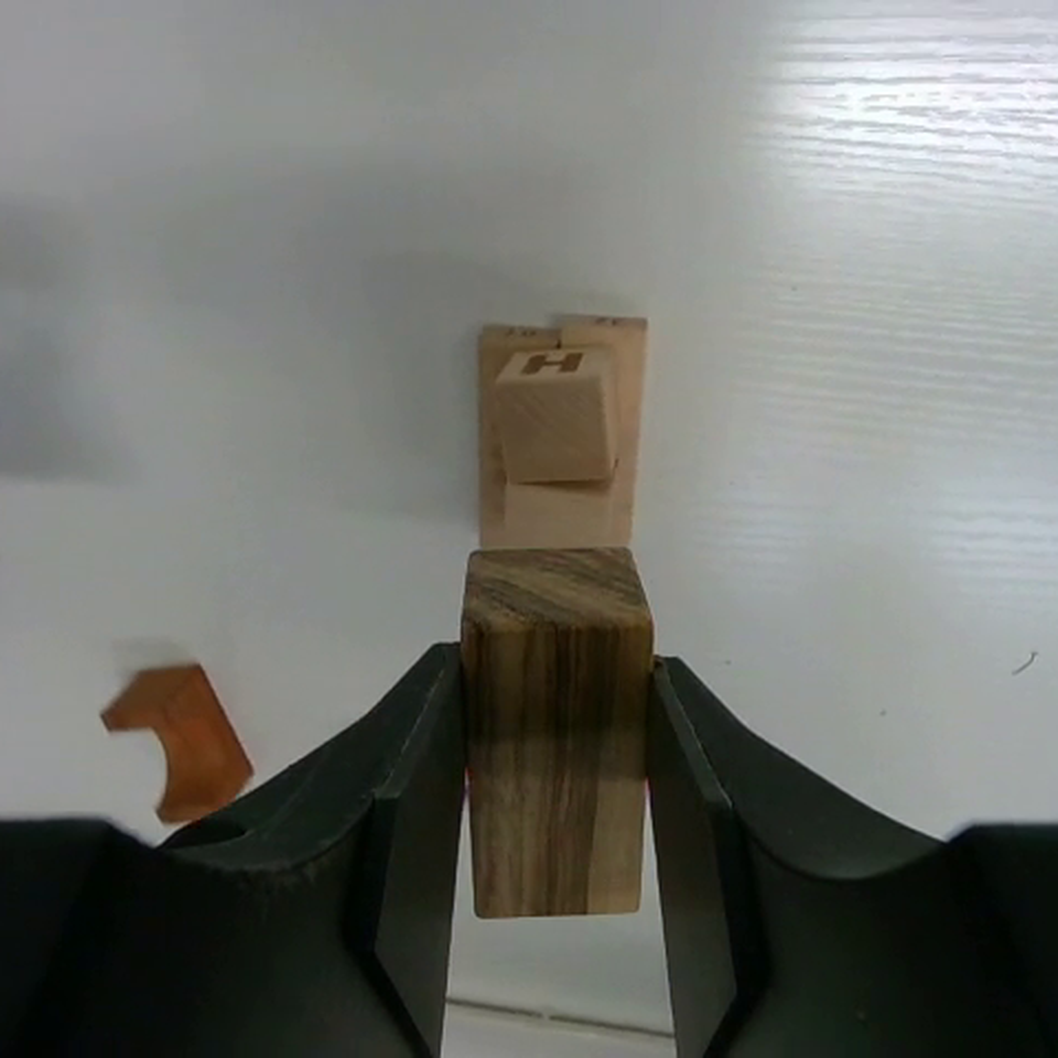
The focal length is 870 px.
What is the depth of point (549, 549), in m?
0.14
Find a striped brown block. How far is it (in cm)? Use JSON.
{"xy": [556, 627], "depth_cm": 12.5}
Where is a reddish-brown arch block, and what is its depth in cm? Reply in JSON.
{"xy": [173, 704], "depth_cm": 33.6}
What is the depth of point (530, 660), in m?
0.13
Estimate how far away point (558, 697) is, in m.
0.13
